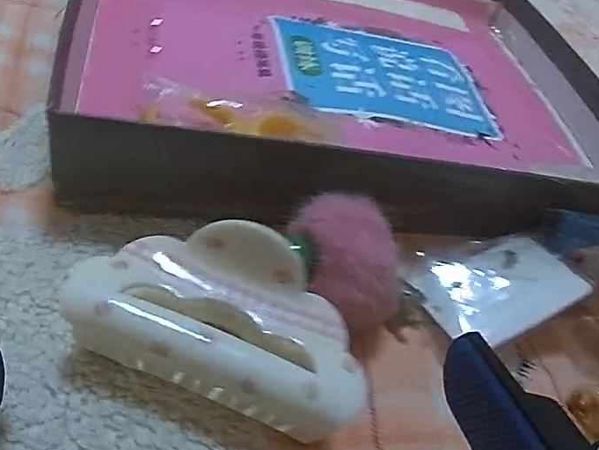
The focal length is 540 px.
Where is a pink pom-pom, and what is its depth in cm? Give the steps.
Position in the image: (350, 233)
Opposite edges: (327, 194), (373, 326)
Apparent span = sqrt((373 - 327)^2 + (326 - 194)^2) = 140 px
Actual span: about 4.0 cm
Depth = focal length * actual span / apparent span = 540 * 4.0 / 140 = 15.4 cm
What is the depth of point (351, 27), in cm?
31.3
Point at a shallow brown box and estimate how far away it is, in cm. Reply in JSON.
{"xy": [111, 162], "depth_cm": 16.3}
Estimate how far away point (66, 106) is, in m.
0.182
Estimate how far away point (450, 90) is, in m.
0.283
